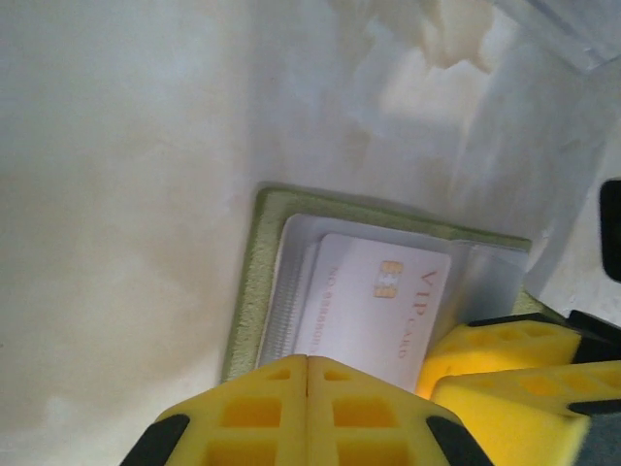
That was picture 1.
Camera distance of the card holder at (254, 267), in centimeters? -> 10.2 cm
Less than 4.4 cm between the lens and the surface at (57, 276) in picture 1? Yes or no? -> no
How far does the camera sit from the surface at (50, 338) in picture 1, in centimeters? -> 7.8 cm
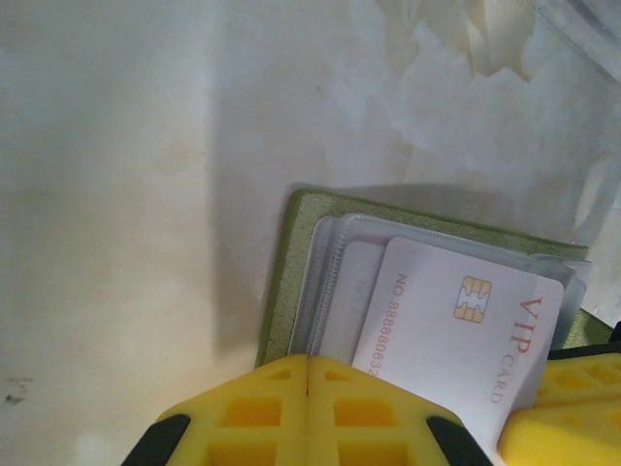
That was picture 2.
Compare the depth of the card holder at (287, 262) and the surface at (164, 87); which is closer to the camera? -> the surface at (164, 87)
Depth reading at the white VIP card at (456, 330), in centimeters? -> 9.7 cm
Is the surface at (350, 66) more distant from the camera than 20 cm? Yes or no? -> no
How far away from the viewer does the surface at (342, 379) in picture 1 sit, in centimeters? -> 8.0 cm
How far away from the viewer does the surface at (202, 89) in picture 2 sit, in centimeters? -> 7.1 cm
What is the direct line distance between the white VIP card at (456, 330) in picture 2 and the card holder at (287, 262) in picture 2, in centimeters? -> 4.7 cm
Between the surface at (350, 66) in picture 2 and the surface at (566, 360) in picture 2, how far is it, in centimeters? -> 11.6 cm
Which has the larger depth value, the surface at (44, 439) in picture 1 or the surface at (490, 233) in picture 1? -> the surface at (490, 233) in picture 1
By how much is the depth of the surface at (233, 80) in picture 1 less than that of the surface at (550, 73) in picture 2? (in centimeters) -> 5.6 cm
